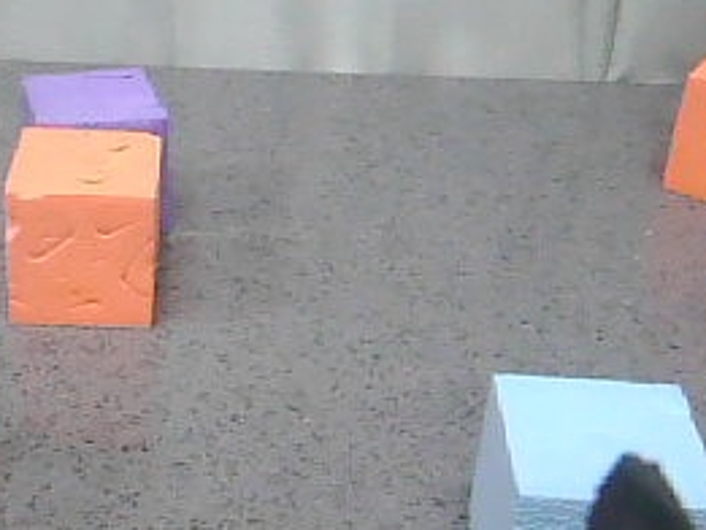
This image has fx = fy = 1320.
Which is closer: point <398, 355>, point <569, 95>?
point <398, 355>

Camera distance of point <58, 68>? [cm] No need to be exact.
78

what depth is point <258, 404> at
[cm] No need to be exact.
51

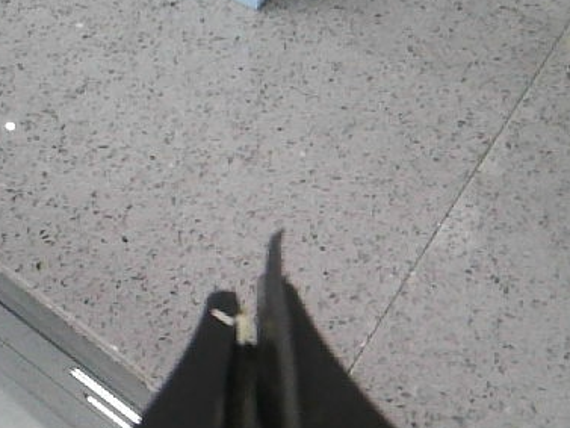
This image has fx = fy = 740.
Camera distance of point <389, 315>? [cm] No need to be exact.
30

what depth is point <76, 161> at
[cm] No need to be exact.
32

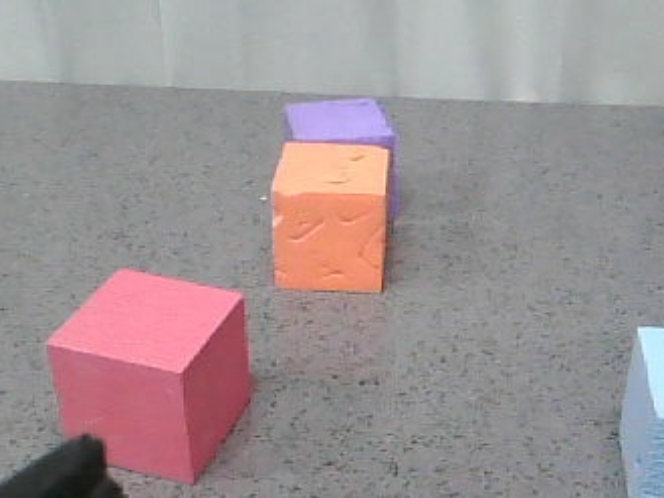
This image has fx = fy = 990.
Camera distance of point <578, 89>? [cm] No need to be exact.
78

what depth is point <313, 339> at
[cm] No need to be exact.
52

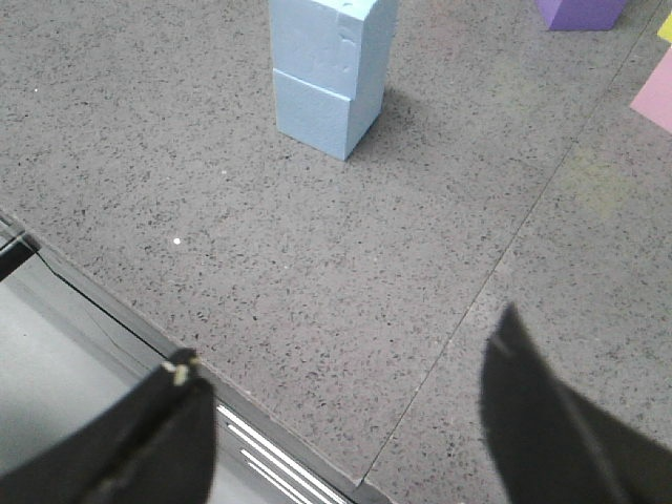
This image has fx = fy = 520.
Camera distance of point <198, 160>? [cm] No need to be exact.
37

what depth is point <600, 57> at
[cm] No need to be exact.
46

